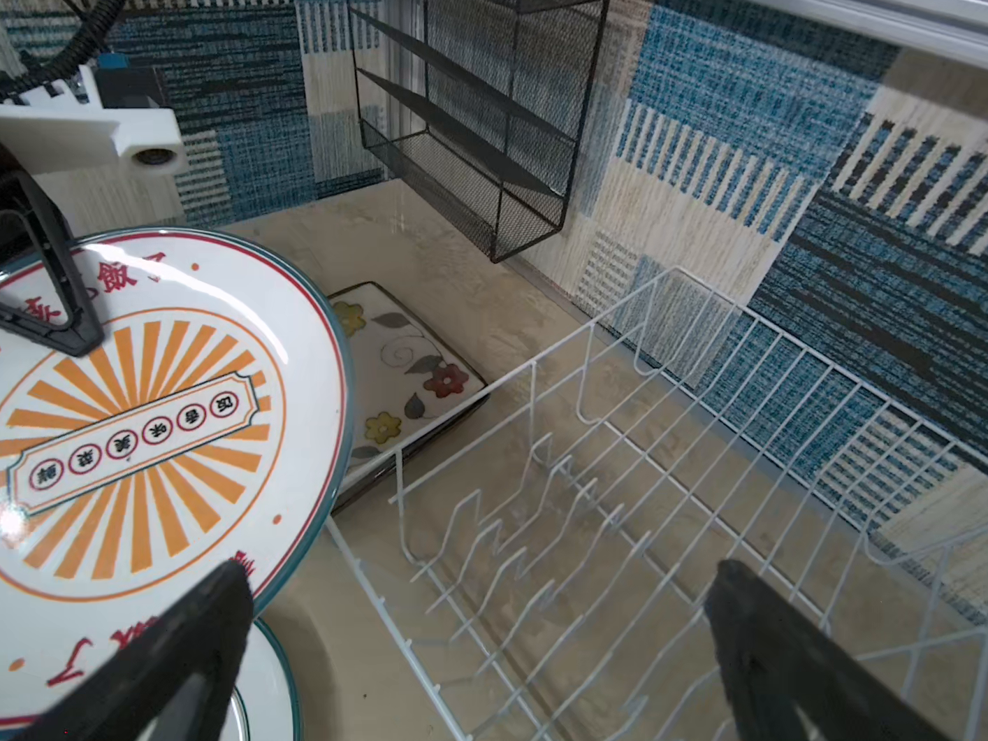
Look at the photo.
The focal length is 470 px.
Operator: Which way should the end effector shift to line up with the top round plate at (38, 489), left or right? Reply in plain English.
Robot: To reach the top round plate at (38, 489), the hand has to go left.
Operator: Camera distance of the top round plate at (38, 489)? Reply in plain English.
Robot: In camera coordinates, the top round plate at (38, 489) has a depth of 19.7 centimetres.
